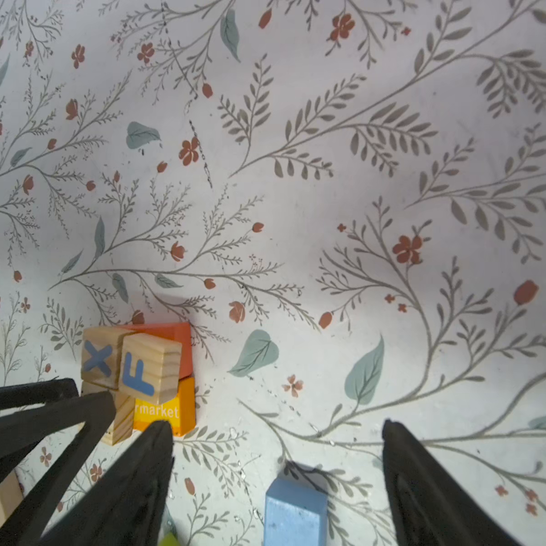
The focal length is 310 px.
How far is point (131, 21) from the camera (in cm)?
22.1
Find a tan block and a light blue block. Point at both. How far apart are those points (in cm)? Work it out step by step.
Tan block: at (103, 338), depth ≈ 17.8 cm
Light blue block: at (296, 520), depth ≈ 14.5 cm
Offset across the image ≈ 13.3 cm
Depth offset = 17.8 - 14.5 = 3.3 cm
Distance = √(offset across the image² + depth offset²) = √(13.3² + 3.3²) = 13.7 cm
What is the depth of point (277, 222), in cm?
17.0
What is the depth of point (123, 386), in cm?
17.0
